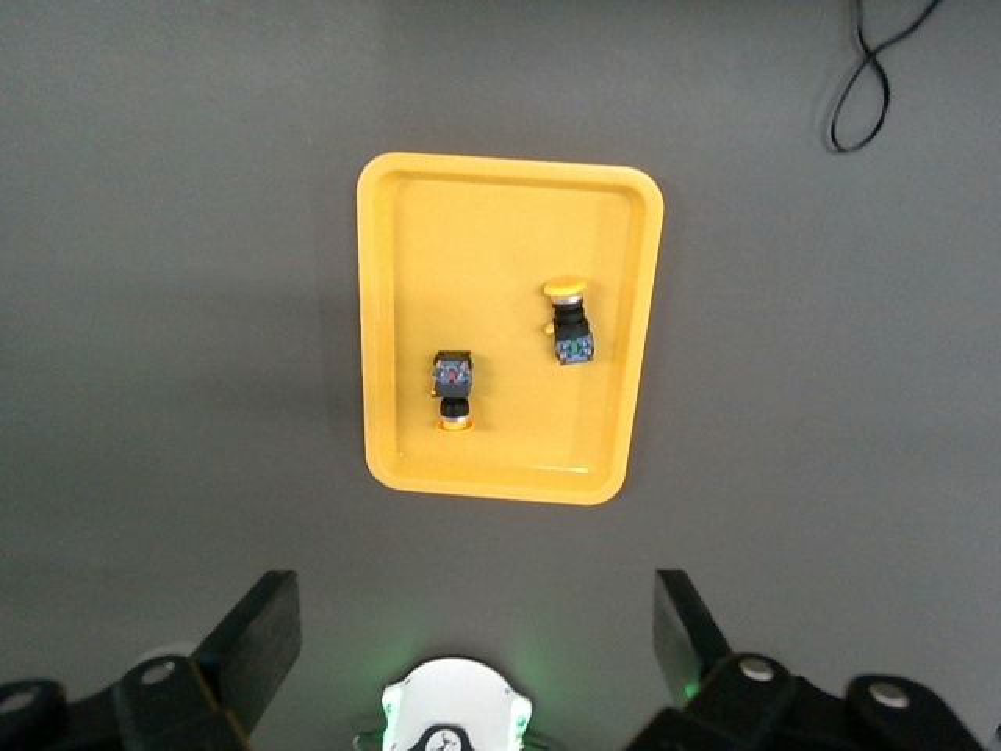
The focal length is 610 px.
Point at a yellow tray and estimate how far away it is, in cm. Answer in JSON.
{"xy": [501, 218], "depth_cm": 55.1}
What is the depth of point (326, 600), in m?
0.732
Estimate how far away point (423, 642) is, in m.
0.749
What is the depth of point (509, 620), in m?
0.726
